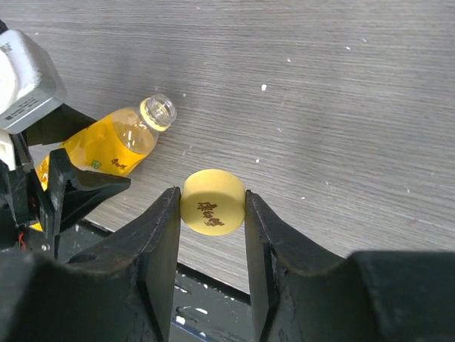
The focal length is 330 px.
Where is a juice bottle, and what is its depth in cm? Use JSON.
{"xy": [109, 148], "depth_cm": 29.0}
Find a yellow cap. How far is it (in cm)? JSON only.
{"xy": [213, 194], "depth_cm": 13.2}
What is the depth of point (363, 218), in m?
0.25
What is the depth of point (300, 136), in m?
0.26
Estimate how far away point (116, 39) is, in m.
0.34
